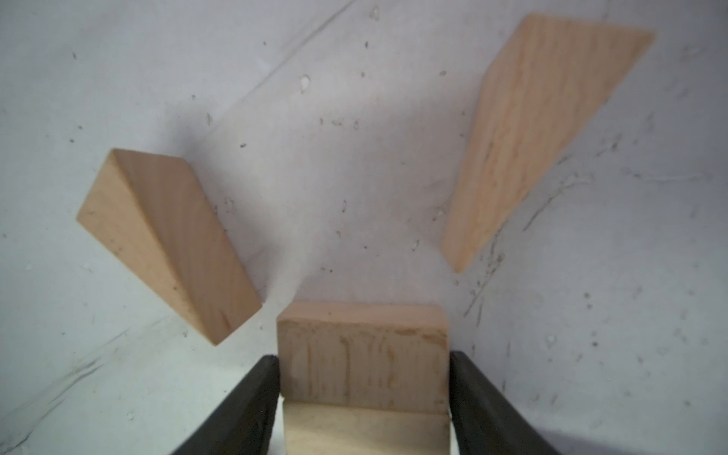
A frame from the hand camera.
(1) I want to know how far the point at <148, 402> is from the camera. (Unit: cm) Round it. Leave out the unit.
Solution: 13
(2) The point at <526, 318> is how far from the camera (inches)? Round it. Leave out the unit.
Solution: 4
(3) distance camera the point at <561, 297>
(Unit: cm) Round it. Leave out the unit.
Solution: 9
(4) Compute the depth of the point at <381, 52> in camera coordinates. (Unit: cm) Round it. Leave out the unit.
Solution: 9
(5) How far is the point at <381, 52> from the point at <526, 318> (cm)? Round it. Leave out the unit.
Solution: 11
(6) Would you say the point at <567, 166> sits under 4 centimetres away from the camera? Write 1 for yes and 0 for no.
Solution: 0
